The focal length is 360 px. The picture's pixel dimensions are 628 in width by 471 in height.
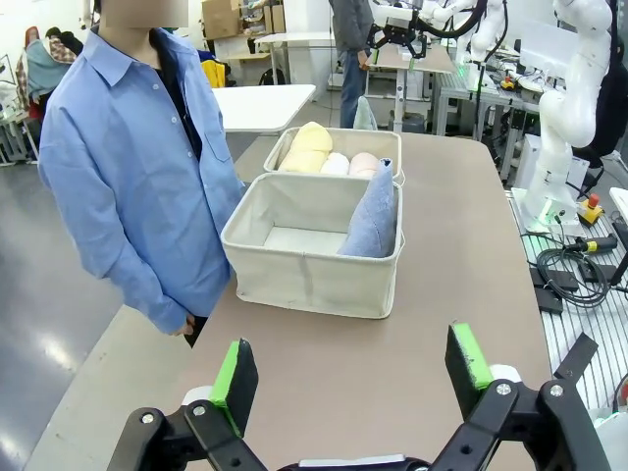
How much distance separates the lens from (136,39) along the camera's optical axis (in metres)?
0.537

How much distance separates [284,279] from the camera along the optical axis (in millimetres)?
566

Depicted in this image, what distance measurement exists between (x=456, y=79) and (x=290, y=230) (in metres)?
2.291

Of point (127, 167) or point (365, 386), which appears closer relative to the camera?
point (365, 386)

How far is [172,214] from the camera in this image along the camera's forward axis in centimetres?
68.9

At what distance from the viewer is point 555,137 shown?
0.815 meters

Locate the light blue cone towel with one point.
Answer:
[373, 217]

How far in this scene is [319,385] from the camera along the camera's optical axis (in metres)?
0.497

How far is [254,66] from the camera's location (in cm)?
393.1

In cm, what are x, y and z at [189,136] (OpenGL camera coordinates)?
(-25.9, 21.8, -69.9)

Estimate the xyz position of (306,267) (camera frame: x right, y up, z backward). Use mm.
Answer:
(-9, -41, -534)

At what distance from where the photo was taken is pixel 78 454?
3.551 feet

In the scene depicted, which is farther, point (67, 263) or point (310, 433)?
point (67, 263)

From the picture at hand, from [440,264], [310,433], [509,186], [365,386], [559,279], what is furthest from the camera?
[509,186]

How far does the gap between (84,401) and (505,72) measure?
11.914 ft

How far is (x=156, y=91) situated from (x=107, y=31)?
161mm

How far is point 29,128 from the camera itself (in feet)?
10.045

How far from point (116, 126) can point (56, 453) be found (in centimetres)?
148.8
